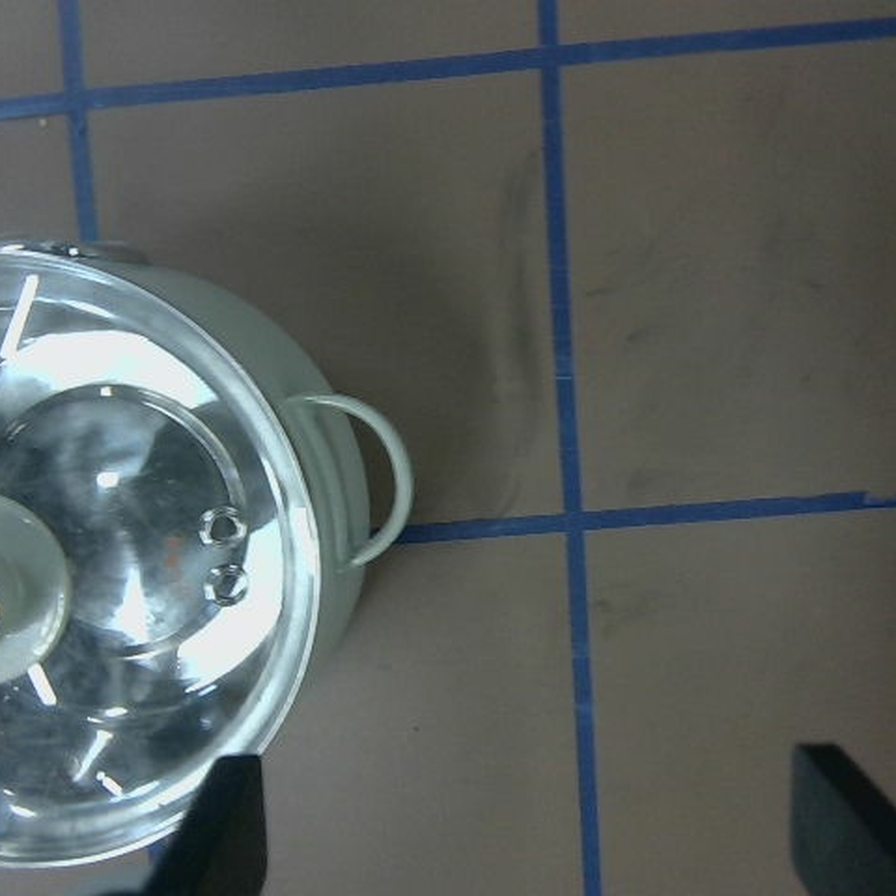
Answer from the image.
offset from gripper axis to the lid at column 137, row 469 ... Left: 6.2 inches / up: 1.1 inches
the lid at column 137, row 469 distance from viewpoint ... 15.4 inches
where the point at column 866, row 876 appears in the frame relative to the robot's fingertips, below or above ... Below
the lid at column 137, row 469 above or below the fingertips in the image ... Above
